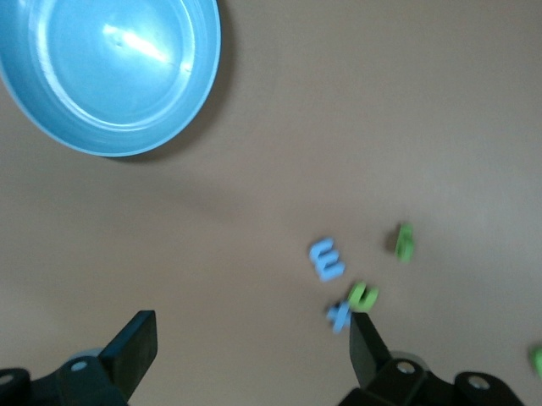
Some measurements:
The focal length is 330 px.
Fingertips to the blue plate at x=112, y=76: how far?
~10.2 in
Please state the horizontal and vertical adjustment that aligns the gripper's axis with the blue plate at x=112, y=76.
left: 5.3 in, up: 6.6 in
